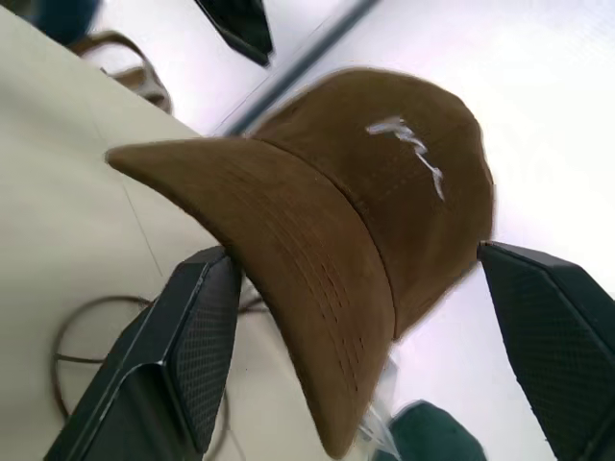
depth of the spot at pixel <173, 384> ... 6.1 cm.
camera range to the spot at pixel <281, 237> ... 9.8 cm.
viewer distance to the spot at pixel <568, 396> ... 6.8 cm.
the spot at pixel <328, 414> camera distance ... 9.2 cm.
measured depth of the spot at pixel <457, 203> ... 15.8 cm.
the spot at pixel <309, 314> depth from viewpoint ... 9.5 cm.
viewer distance to the spot at pixel <520, 336> ... 8.3 cm.
